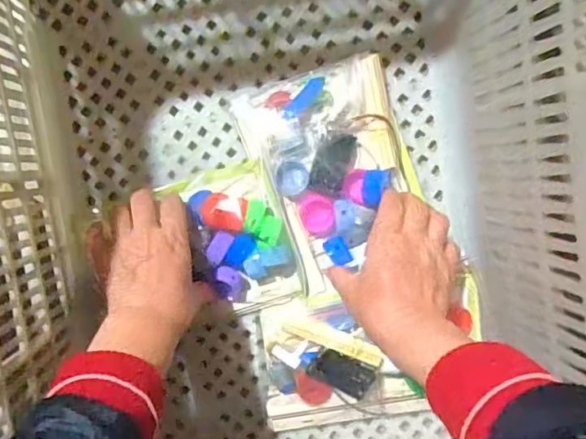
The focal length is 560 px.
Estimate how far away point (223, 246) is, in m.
0.506
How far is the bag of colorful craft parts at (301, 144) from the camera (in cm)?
51.2
